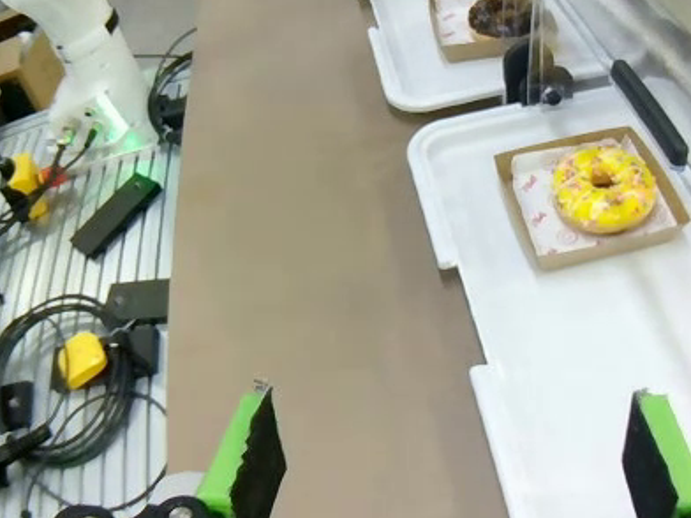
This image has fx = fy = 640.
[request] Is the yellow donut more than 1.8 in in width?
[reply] Yes
